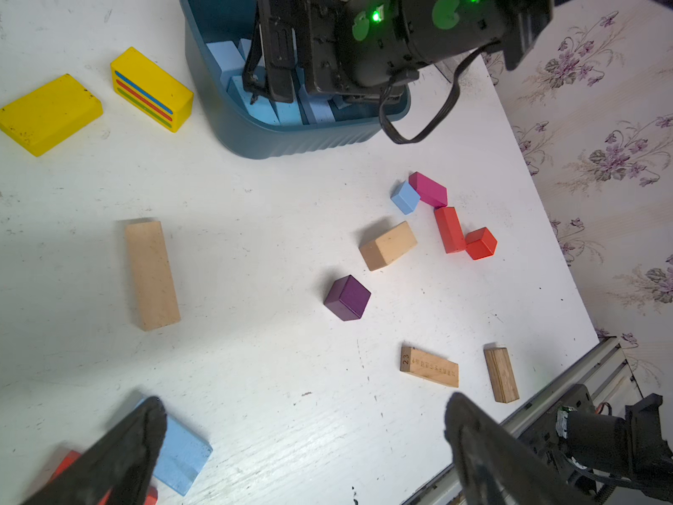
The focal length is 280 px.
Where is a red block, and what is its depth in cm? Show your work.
Pixel: (447, 219)
Edges: (443, 207), (457, 251)
Apparent size = sqrt((457 - 443)^2 + (251 - 207)^2) = 46 px
Physical size: about 6.1 cm
Distance from the camera = focal length * physical size / apparent size = 280 * 6.1 / 46 = 37.1 cm
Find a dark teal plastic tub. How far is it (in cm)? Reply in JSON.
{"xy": [217, 19], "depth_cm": 28.1}
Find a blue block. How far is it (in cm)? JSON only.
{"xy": [405, 197], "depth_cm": 36.7}
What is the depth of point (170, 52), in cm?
28.3
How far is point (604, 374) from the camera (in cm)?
50.6
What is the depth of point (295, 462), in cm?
23.3
